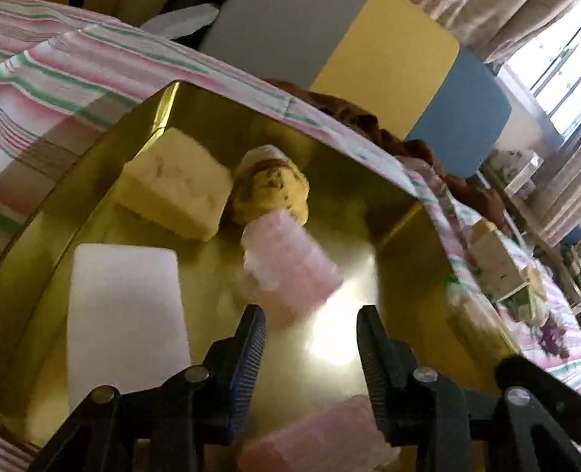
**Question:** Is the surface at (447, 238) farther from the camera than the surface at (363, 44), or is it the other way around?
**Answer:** The surface at (363, 44)

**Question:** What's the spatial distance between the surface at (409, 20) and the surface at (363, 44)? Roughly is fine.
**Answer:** About 196mm

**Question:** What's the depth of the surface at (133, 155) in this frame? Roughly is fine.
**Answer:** About 213mm

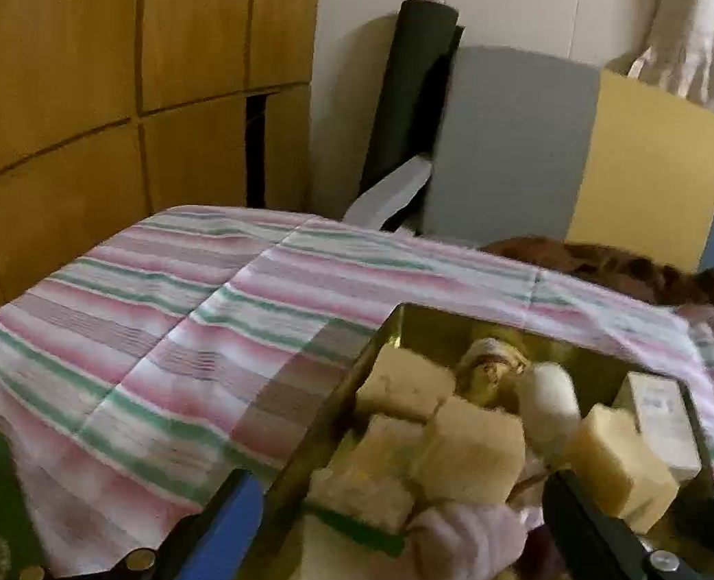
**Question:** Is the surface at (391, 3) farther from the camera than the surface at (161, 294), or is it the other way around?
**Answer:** The surface at (391, 3)

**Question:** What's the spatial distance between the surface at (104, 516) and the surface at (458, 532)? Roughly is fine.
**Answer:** About 231mm

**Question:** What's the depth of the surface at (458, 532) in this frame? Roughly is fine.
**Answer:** About 174mm

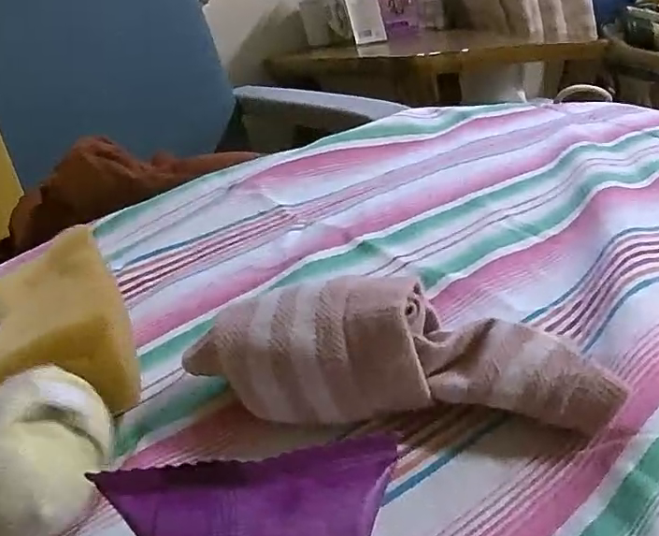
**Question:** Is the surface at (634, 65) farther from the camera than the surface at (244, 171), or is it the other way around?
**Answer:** The surface at (634, 65)

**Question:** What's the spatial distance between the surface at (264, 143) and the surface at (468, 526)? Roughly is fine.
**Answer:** About 870mm

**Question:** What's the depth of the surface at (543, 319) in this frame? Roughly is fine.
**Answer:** About 211mm

